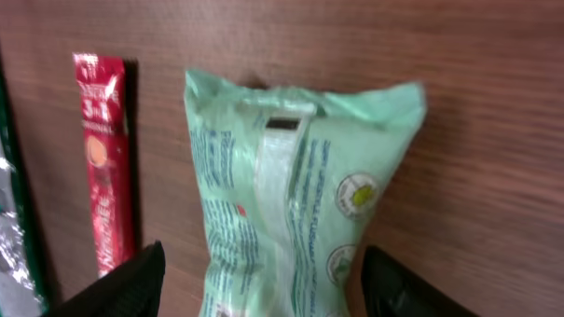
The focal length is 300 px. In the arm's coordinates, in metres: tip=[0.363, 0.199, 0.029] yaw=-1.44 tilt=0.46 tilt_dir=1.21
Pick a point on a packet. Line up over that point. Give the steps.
Packet: at (99, 69)
Going straight down, the gripper lands at: (299, 211)
Gap right in the picture ≈ -0.103 m
Gap up in the picture ≈ 0.060 m
Picture right, in the arm's axes = (cos(yaw), sin(yaw)) = (cos(-1.44), sin(-1.44)) = (0.130, -0.991)
Picture up, in the arm's axes = (-sin(yaw), cos(yaw)) = (0.991, 0.130)
Move = gap right * picture right + gap up * picture up = -0.103 * (0.130, -0.991) + 0.060 * (0.991, 0.130) = (0.046, 0.110) m
New position = tip + move = (0.363, 0.199) + (0.046, 0.110) = (0.409, 0.309) m
Length of the move = sqrt(0.046^2 + 0.110^2) = 0.119 m
Lined up already (within 0.02 m)? 0.119 >= 0.02, so no
